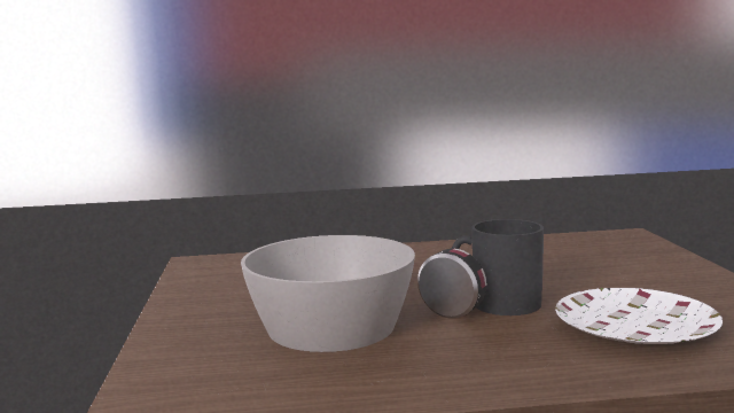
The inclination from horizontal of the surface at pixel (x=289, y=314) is 73°.
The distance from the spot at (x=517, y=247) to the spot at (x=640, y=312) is 0.18 m.
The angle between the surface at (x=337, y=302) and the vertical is 14°.
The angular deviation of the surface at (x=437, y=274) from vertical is 0°.
